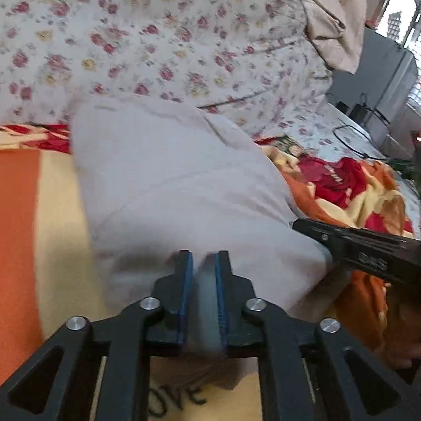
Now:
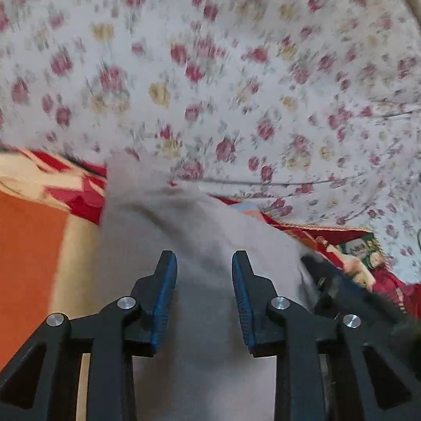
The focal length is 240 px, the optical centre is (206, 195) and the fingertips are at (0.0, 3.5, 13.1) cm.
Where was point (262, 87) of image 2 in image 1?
[157, 48]
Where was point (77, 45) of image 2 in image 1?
[29, 46]
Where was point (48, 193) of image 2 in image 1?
[22, 145]
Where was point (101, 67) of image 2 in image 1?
[47, 56]
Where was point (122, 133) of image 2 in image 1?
[69, 95]
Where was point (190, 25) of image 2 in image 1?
[100, 20]
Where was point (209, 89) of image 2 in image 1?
[121, 56]
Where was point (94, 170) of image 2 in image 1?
[52, 127]
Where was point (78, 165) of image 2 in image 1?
[40, 126]
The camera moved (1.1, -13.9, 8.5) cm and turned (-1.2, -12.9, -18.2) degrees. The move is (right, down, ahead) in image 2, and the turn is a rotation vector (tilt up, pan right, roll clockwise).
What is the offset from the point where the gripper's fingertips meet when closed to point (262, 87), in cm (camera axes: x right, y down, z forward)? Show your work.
Same point in image 1: (157, 48)
Lens distortion: too large to triangulate
Depth by eye ≈ 28.7 cm
Right of the camera ≈ 7.3 cm
Down from the camera ≈ -14.3 cm
Offset = (right, down, depth) - fingertips = (7.3, -14.3, 28.7) - (0.0, 3.5, 13.1) = (7.3, -17.8, 15.6) cm
Is that point where the fingertips would close? no
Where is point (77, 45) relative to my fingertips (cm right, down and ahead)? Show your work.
Same point in image 1: (29, 46)
Lens distortion: too large to triangulate
Depth by eye ≈ 19.7 cm
Right of the camera ≈ -14.1 cm
Down from the camera ≈ -16.6 cm
Offset = (right, down, depth) - fingertips = (-14.1, -16.6, 19.7) - (0.0, 3.5, 13.1) = (-14.1, -20.1, 6.6) cm
Is that point where the fingertips would close? no
